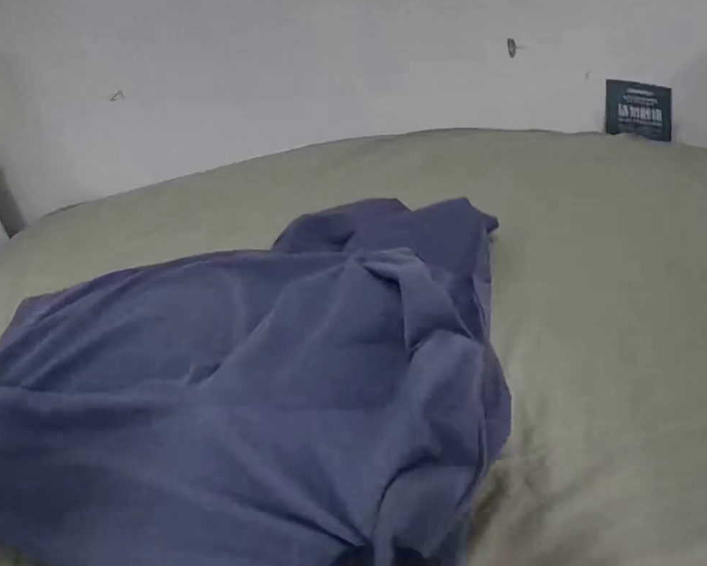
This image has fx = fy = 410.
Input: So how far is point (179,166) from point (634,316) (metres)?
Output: 1.085 metres
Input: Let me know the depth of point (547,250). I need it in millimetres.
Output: 368 millimetres
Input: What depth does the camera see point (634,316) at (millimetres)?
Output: 270 millimetres
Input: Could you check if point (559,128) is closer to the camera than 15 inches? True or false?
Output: false
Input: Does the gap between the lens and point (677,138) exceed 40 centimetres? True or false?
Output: true
